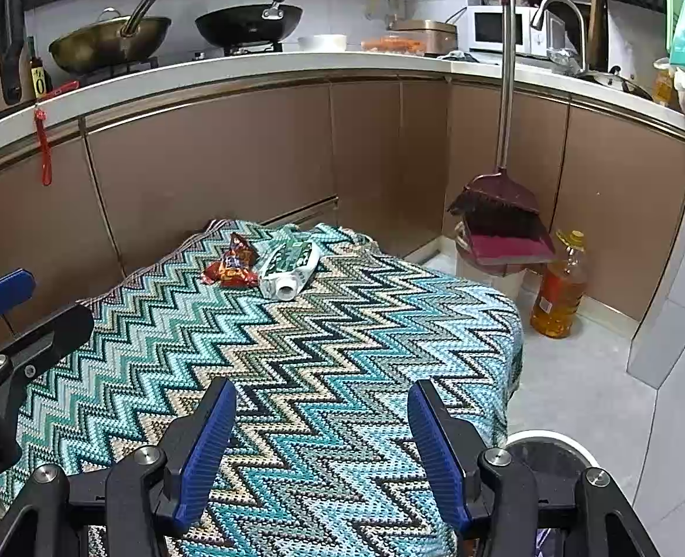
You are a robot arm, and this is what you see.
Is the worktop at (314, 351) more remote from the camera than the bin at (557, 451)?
no

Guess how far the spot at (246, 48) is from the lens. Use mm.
873 mm

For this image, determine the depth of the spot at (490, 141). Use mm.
1147 mm

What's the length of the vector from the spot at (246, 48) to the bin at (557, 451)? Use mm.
1216 mm

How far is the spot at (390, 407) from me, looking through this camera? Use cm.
33.1 cm

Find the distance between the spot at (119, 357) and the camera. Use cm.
39.0 cm

